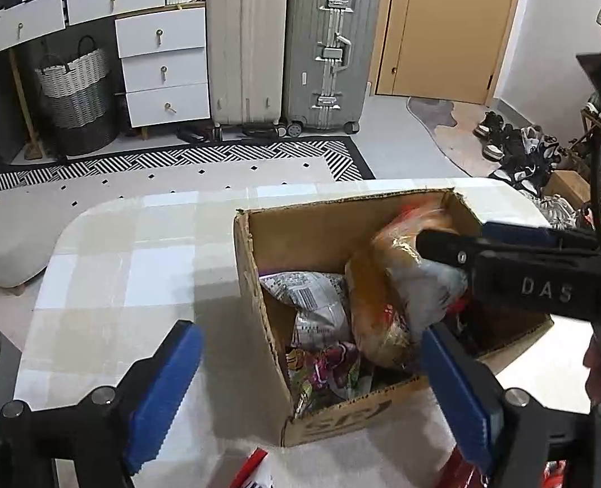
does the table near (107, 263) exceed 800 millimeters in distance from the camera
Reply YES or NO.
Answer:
NO.
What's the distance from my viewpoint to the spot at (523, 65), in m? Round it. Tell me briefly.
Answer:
In this image, the depth of the spot at (523, 65) is roughly 2.01 meters.
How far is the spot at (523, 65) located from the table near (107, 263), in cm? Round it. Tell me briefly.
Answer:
The 3D distance between the spot at (523, 65) and the table near (107, 263) comes to 291 centimeters.
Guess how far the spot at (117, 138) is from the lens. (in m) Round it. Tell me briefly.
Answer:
The camera sees the spot at (117, 138) at a depth of 1.63 meters.
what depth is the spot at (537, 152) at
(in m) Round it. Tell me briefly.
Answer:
The spot at (537, 152) has a depth from the camera of 1.69 meters.
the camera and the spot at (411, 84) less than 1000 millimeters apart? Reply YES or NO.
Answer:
NO.
